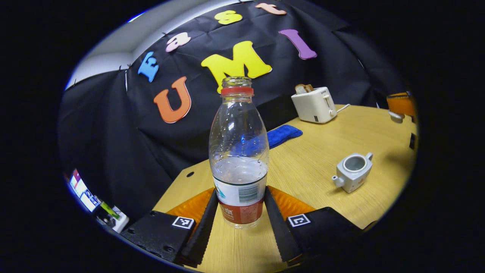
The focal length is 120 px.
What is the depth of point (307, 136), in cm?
41.3
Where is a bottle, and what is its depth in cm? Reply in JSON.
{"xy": [238, 137], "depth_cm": 9.4}
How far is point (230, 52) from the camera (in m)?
0.50
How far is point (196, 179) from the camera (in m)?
0.49
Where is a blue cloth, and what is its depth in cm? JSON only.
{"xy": [278, 139], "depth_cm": 46.3}
